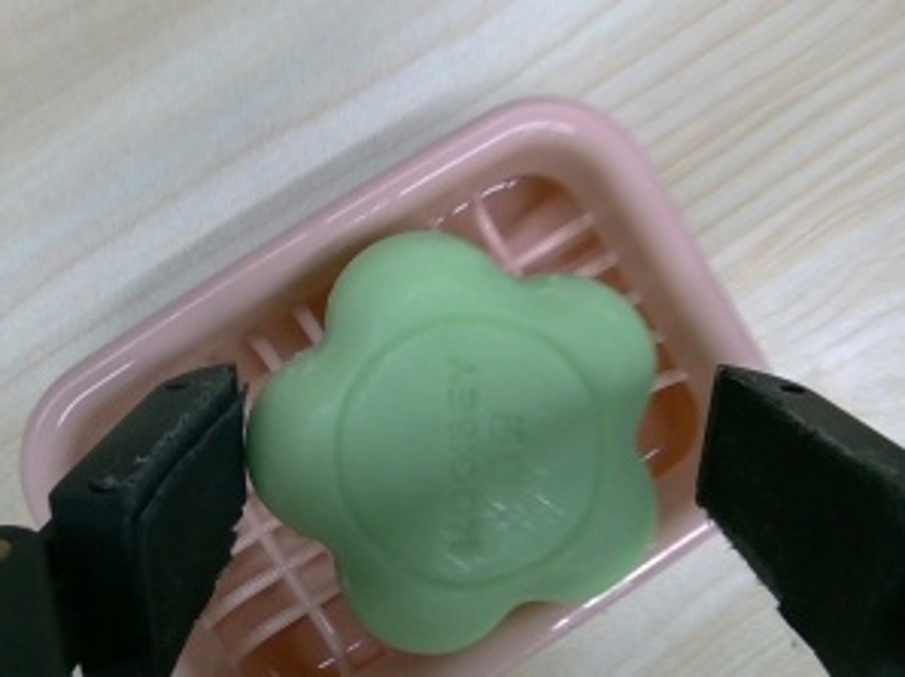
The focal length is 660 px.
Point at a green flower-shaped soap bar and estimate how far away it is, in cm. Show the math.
Pixel: (441, 438)
Opposite edges: (452, 238), (452, 648)
Size in the image = 648 - 238 = 410 px
Actual size ~ 6.1 cm
Distance from the camera = focal length * actual size / size in the image = 660 * 6.1 / 410 = 9.8 cm
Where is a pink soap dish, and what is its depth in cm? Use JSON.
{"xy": [490, 186], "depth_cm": 12.3}
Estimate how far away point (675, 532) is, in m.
0.12
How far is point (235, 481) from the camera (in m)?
0.09
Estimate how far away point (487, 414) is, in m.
0.09
